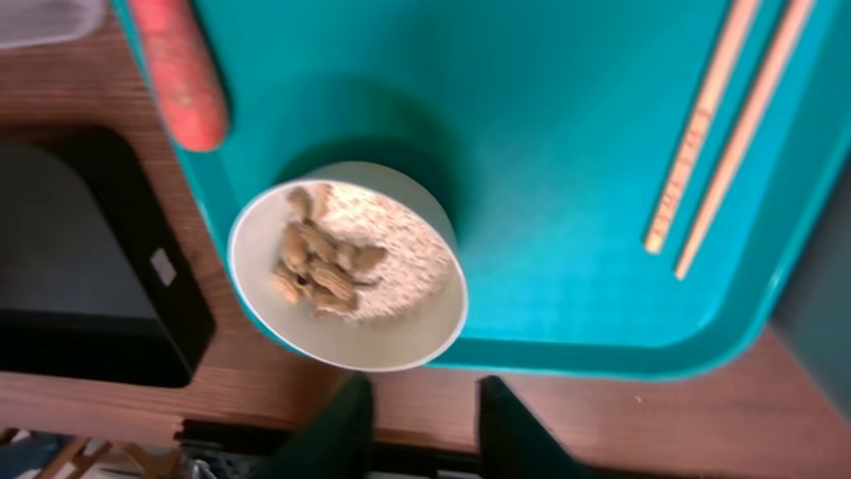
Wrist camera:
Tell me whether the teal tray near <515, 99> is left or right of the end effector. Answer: right
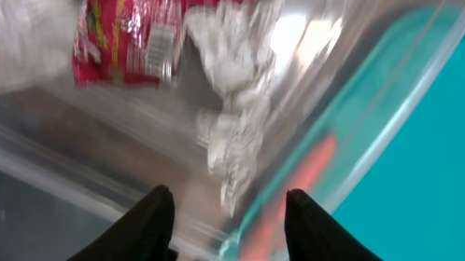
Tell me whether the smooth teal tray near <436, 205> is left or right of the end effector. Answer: right
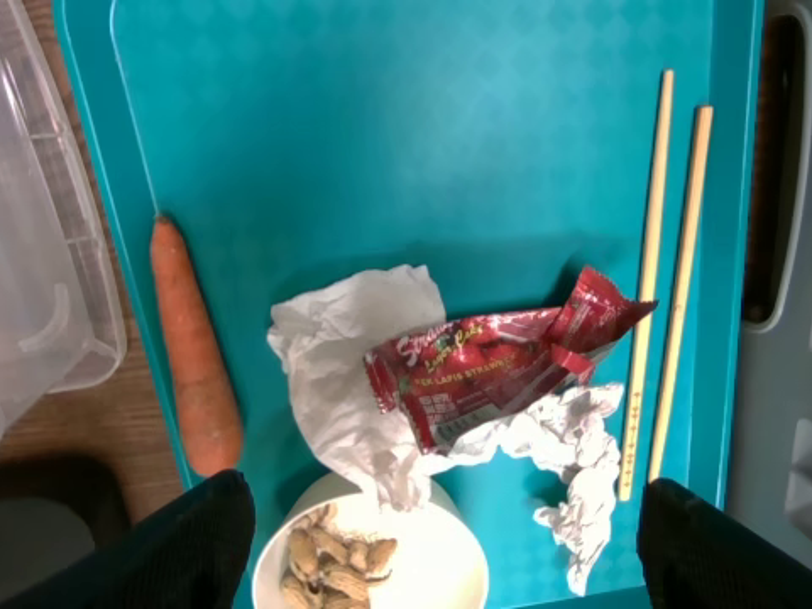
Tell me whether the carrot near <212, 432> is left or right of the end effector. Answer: left
